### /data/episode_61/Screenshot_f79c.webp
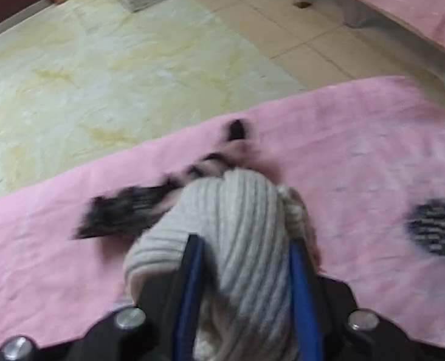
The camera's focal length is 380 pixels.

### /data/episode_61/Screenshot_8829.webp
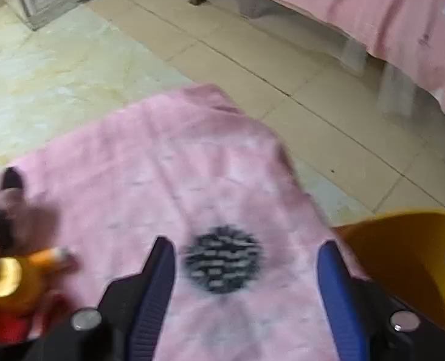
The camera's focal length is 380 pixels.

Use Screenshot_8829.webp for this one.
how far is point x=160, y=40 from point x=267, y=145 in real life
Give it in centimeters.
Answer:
143.9
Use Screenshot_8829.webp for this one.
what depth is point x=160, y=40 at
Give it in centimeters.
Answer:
156.8
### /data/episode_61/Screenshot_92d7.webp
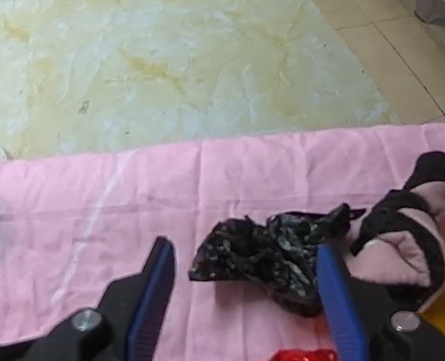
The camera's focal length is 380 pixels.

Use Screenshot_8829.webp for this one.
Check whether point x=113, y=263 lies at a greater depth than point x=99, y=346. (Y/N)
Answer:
Y
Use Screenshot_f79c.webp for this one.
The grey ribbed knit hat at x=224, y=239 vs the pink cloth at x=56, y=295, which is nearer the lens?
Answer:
grey ribbed knit hat
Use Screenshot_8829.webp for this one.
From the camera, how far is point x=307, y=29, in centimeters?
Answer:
148.0
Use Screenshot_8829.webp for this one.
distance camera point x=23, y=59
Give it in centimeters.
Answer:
159.0
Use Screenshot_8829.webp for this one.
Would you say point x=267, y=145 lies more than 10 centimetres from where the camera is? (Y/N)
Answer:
Y
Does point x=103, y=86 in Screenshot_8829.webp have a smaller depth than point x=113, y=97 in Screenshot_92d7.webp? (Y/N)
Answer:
N
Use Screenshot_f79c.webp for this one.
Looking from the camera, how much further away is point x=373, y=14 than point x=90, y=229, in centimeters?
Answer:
127.6
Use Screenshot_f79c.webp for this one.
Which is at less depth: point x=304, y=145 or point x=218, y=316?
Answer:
point x=218, y=316
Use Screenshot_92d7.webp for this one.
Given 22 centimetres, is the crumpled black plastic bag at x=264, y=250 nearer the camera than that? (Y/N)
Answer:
Y
